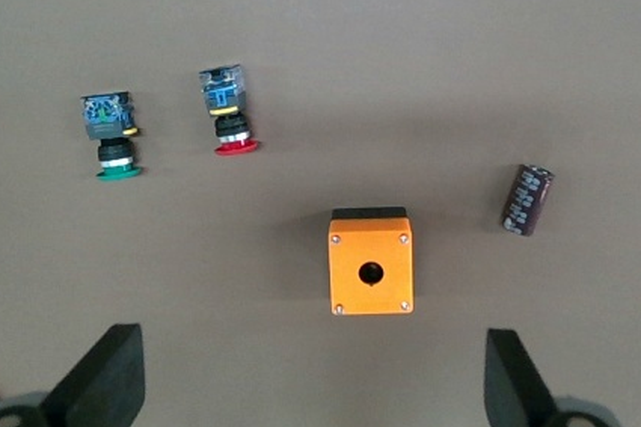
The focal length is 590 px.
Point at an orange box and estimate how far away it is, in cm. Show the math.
Location: (370, 240)
Opposite edges: (369, 209), (372, 313)
Size in pixels = √((372 - 369)² + (313 - 209)²) = 104 px
Actual size ≈ 9.3 cm
Distance from the camera = focal length · actual size / size in pixels = 590 · 9.3 / 104 = 52.8 cm
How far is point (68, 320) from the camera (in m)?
0.592
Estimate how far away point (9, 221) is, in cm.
56.9
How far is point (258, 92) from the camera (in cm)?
54.0
